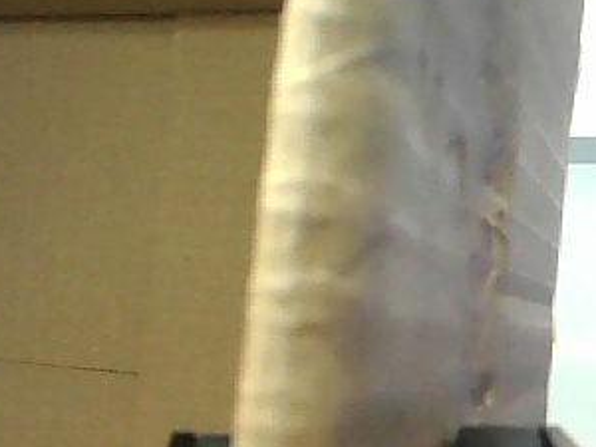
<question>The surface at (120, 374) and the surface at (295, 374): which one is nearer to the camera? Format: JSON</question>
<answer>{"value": "surface at (295, 374)"}</answer>
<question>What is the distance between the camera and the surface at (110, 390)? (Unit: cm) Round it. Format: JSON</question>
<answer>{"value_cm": 36}</answer>
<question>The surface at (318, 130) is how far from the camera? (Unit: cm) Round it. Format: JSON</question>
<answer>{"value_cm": 8}</answer>
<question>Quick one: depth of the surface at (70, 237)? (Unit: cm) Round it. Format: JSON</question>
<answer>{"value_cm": 37}</answer>
